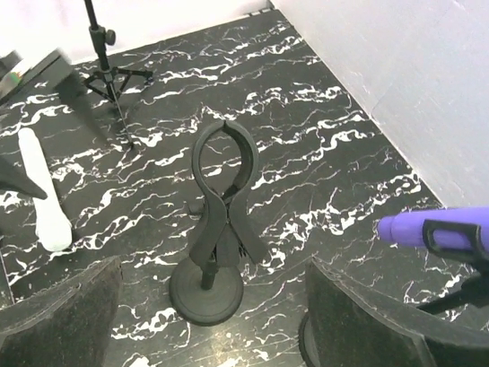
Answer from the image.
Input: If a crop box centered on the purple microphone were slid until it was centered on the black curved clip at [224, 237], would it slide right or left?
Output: left
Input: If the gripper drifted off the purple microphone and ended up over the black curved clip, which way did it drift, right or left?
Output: left
